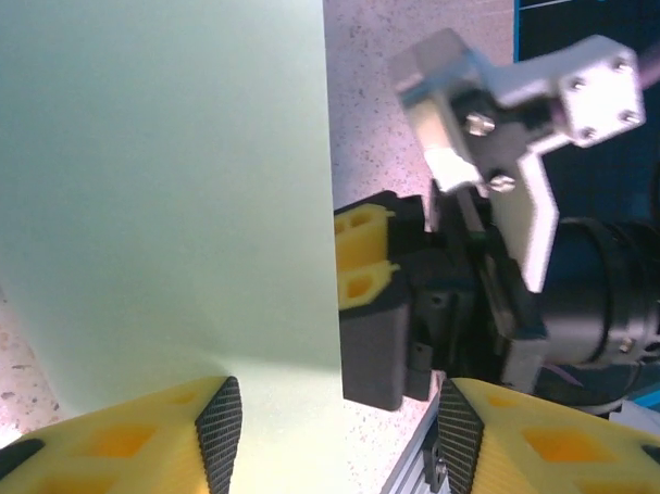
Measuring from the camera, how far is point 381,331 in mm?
139

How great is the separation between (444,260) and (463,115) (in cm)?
5.1

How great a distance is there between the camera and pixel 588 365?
0.156m

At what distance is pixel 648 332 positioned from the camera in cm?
14.4

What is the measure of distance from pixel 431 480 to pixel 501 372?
33.9cm

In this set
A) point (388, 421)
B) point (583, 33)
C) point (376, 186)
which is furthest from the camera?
point (583, 33)

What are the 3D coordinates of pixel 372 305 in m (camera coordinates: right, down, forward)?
(0.014, 0.019, 0.138)

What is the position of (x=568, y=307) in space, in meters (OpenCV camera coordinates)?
(0.082, 0.021, 0.145)

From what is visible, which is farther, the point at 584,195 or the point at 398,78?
the point at 584,195

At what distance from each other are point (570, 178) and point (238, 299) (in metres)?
0.659

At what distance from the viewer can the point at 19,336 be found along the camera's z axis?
115mm

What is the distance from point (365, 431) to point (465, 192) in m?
0.198

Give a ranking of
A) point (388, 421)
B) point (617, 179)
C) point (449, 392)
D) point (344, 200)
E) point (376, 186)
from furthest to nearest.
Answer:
point (617, 179) > point (388, 421) > point (376, 186) > point (344, 200) > point (449, 392)

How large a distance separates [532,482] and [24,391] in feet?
0.422

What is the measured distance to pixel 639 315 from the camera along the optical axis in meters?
0.143

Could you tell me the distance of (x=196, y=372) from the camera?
9.5cm

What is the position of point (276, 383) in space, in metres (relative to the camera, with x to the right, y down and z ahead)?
(-0.013, 0.033, 0.101)

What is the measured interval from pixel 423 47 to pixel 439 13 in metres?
0.240

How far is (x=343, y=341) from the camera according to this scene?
144mm

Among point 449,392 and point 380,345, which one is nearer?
point 449,392

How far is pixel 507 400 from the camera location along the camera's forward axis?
3.00 inches

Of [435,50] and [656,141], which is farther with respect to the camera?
[656,141]

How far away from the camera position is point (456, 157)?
11.7 cm
